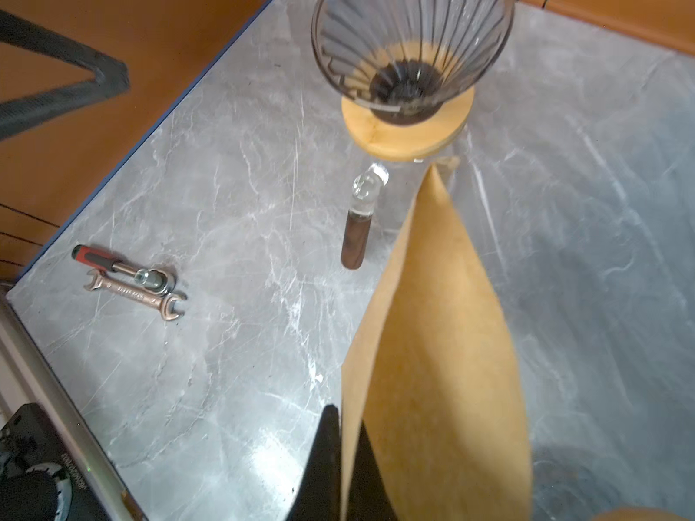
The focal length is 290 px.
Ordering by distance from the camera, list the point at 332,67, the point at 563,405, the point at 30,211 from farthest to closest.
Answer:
the point at 30,211, the point at 563,405, the point at 332,67

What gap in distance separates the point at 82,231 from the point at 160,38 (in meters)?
0.28

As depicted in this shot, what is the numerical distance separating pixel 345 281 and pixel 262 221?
0.13 metres

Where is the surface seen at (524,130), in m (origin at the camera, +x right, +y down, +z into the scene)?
(0.202, -0.139, 0.330)

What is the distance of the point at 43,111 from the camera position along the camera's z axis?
0.15 m

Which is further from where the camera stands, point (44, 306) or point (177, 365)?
point (44, 306)

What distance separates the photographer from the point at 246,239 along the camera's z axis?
351 millimetres

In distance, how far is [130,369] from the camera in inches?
13.01

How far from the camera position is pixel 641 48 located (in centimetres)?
33.4

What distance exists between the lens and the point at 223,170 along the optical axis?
1.261ft

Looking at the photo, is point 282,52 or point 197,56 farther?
point 197,56

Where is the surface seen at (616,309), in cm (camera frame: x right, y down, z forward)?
(24.4, 4.1, 26.8)

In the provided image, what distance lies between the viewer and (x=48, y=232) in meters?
0.45

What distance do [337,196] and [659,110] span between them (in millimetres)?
356

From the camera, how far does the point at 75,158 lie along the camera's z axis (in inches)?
16.54

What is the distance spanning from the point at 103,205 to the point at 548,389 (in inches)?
22.19

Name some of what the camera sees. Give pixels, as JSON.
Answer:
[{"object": "brown paper coffee filter", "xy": [435, 337]}]

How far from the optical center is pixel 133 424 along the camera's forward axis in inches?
12.32
